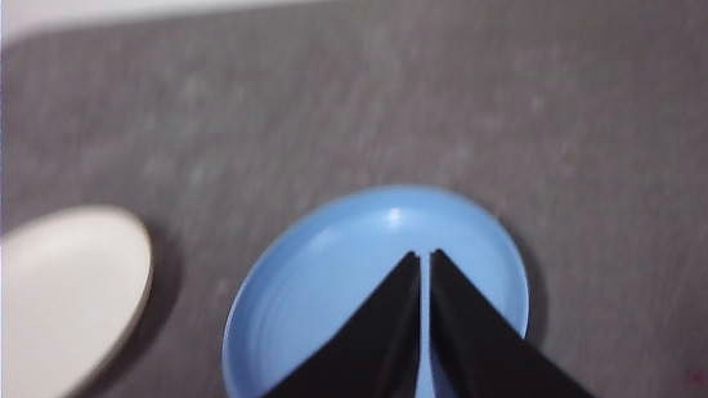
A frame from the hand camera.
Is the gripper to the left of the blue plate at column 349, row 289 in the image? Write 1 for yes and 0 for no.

0

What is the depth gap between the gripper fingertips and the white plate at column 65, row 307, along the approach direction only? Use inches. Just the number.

10.7

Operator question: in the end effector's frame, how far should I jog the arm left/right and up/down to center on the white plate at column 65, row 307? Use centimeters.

27.9 to the left and 22.1 down

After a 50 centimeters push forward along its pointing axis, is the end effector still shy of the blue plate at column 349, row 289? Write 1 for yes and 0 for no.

0

